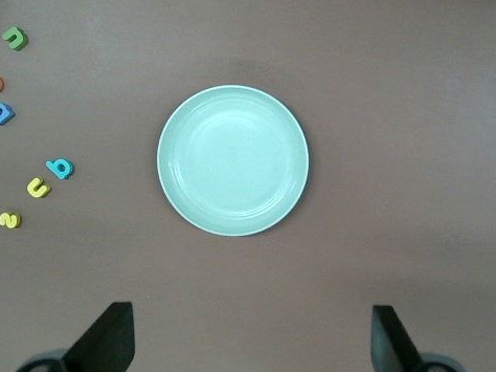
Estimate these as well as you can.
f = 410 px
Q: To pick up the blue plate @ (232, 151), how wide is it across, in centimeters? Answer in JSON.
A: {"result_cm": 19.9}
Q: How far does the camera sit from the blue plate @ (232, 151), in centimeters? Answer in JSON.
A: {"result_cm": 54.7}
